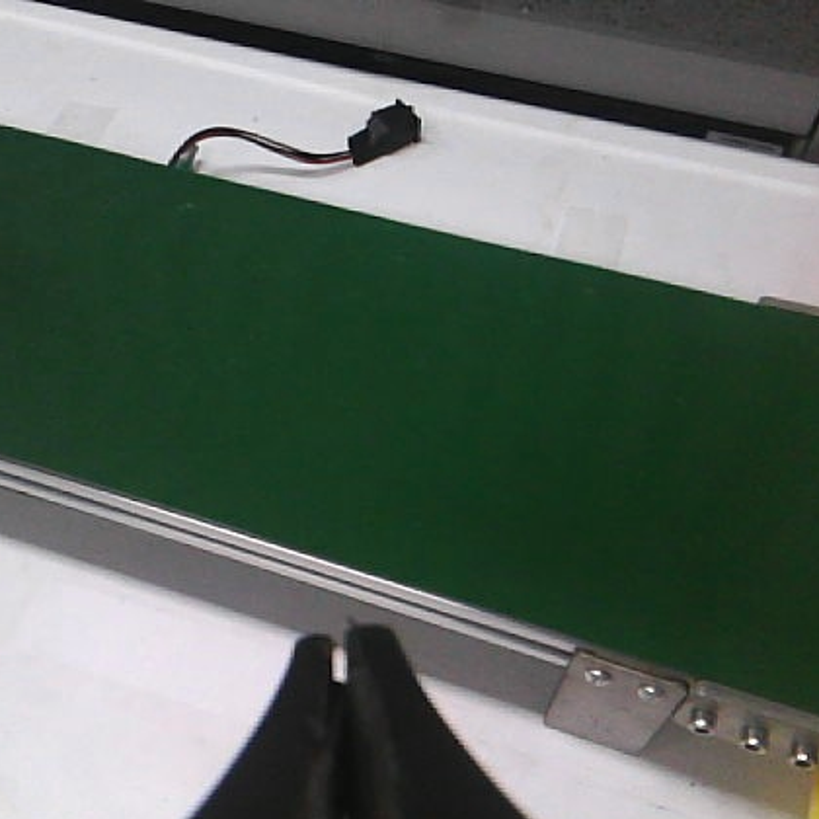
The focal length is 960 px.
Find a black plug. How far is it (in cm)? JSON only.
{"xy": [392, 127], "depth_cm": 49.6}
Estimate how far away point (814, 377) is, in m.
0.334
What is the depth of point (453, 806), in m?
0.076
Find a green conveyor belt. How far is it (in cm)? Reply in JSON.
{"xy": [704, 486], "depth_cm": 31.3}
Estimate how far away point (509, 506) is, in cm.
31.1
